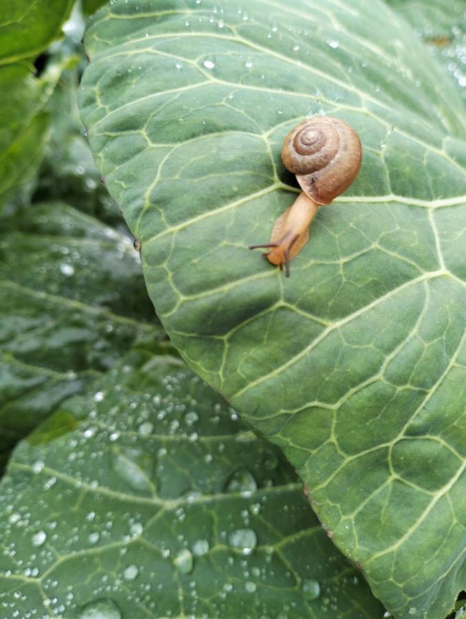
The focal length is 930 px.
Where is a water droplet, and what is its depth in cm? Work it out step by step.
Position in the image: (133, 467)
Edges: (118, 449), (151, 486)
Span in the image = √((151 - 118)² + (486 - 449)²) = 50 px
Real span ≈ 1.2 cm
Depth = focal length · real span / span in the image = 930 · 1.2 / 50 = 22.3 cm
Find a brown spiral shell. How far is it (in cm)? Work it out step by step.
Position in the image: (323, 157)
Edges: (316, 116), (329, 203)
Span in the image = √((329 - 316)² + (203 - 116)²) = 88 px
Real span ≈ 1.6 cm
Depth = focal length · real span / span in the image = 930 · 1.6 / 88 = 16.9 cm
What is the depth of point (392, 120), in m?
0.201
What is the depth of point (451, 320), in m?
0.184
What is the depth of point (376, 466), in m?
0.180
